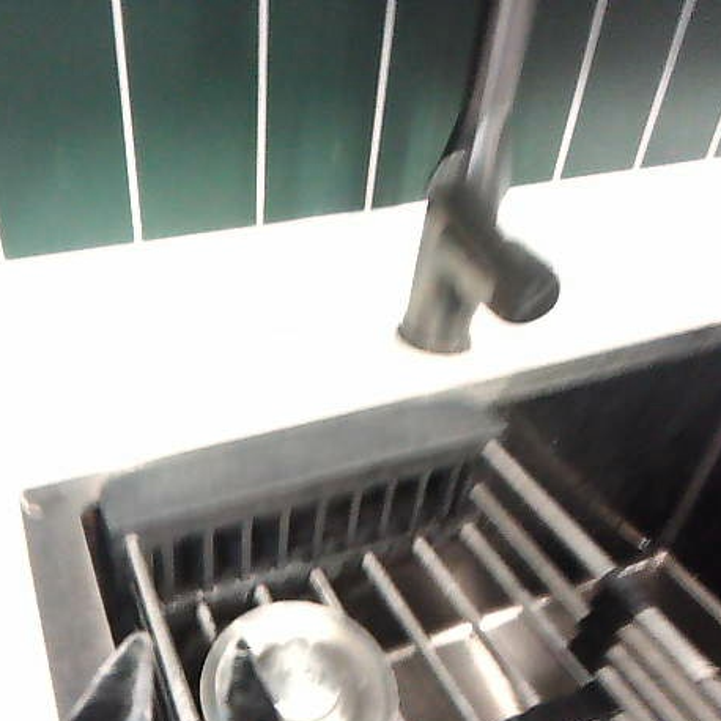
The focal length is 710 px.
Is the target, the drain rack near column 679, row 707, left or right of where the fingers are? Right.
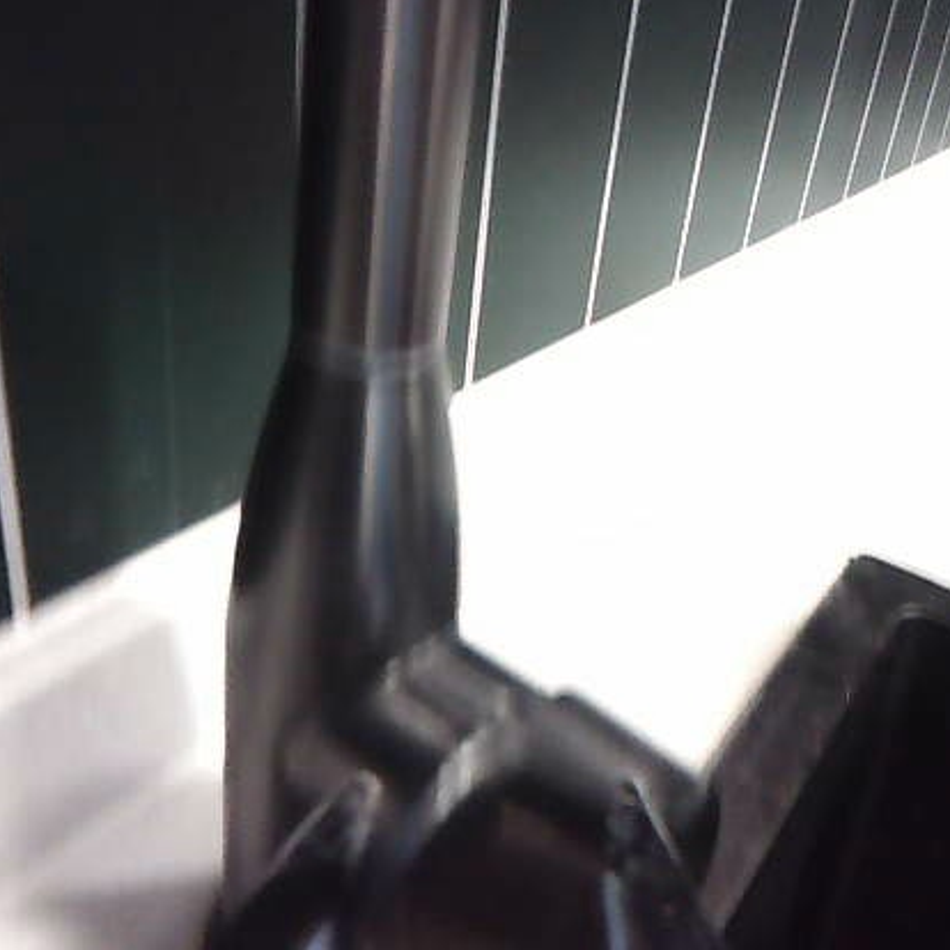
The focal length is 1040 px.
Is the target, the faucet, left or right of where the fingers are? Left.
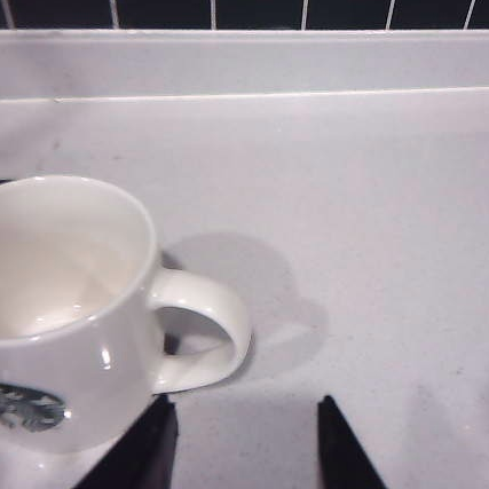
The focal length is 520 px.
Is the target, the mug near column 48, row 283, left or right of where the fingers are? Left.
